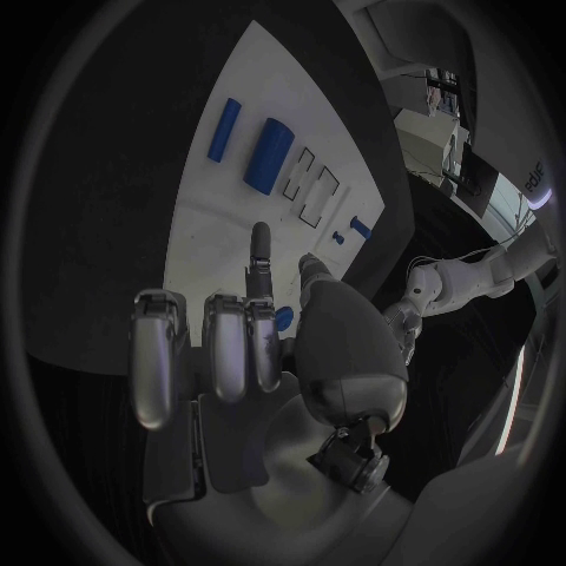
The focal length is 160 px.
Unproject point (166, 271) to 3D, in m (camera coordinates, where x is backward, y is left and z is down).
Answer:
(-0.166, 0.138, -0.011)

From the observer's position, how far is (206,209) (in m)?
0.159

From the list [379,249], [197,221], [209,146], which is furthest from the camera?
[379,249]

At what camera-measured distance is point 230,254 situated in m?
0.197

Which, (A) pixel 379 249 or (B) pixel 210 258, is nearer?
(B) pixel 210 258

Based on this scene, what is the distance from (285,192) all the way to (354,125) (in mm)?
149

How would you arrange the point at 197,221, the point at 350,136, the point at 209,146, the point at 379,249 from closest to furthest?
1. the point at 209,146
2. the point at 197,221
3. the point at 350,136
4. the point at 379,249

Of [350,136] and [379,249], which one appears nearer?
[350,136]

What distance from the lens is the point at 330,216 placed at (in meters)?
0.260

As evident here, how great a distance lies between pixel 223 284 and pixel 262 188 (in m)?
0.120

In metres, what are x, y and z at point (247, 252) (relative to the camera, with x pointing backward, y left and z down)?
(-0.208, 0.043, -0.032)

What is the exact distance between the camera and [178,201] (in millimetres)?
139

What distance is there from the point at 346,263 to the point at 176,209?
0.355 meters

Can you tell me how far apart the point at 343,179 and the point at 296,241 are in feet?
0.378

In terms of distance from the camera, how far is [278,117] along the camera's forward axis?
140 mm

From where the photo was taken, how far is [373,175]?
0.255 m

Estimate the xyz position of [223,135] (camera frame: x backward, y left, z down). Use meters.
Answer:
(-0.116, 0.051, -0.109)

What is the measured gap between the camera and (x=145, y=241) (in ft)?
0.466

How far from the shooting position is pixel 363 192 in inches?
10.42

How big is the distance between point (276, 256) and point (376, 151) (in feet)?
0.825

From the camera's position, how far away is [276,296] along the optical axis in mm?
306

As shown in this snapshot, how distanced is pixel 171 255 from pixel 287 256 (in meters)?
0.173

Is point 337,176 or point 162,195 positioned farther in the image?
point 337,176
